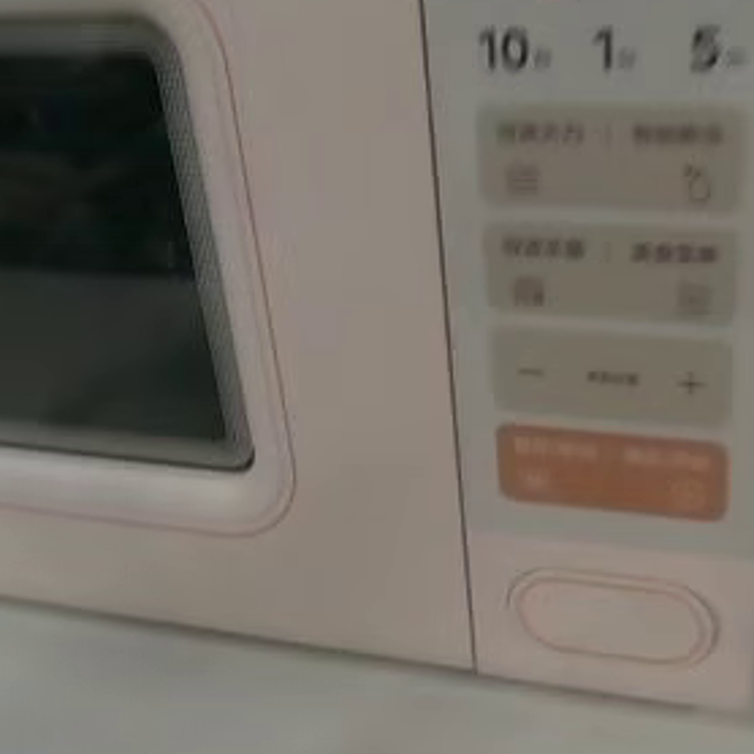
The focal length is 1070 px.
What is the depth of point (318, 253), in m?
0.265
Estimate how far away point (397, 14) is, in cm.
23.0
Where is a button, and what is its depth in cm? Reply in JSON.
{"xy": [606, 611], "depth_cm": 29.4}
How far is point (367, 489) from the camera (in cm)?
29.7
